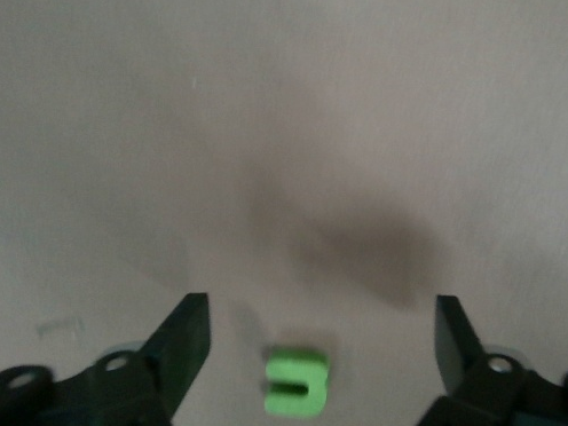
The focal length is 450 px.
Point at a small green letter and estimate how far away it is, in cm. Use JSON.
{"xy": [296, 384], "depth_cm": 16.9}
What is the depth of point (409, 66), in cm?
15.3
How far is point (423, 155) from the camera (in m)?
0.157
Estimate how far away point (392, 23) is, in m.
0.151
